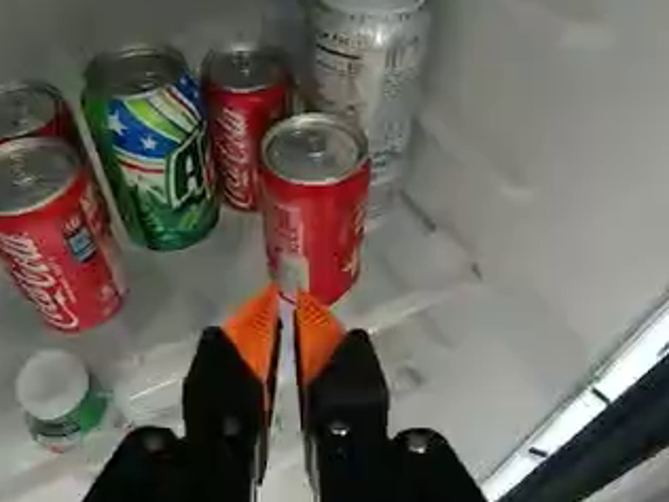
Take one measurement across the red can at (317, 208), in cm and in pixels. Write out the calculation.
True size ≈ 5.3 cm
Edge pixels: (261, 208), (365, 208)
Size in pixels = 365 - 261 = 104 px
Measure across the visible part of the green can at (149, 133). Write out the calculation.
True size ≈ 12.1 cm
Edge pixels: (128, 48), (178, 249)
Size in pixels = √((178 - 128)² + (249 - 48)²) = 207 px
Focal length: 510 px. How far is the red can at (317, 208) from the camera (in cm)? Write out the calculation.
Depth = focal length × true size / size in pixels = 510 × 5.3 / 104 = 26.0 cm
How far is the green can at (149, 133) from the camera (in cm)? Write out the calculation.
Depth = focal length × true size / size in pixels = 510 × 12.1 / 207 = 29.8 cm
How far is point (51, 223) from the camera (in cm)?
23.4
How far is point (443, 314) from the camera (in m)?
0.38
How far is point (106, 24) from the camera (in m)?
0.39
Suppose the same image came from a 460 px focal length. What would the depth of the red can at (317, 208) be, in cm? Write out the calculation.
Depth = focal length × true size / size in pixels = 460 × 5.3 / 104 = 23.4 cm
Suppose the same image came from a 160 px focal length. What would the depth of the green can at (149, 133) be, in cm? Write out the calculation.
Depth = focal length × true size / size in pixels = 160 × 12.1 / 207 = 9.4 cm
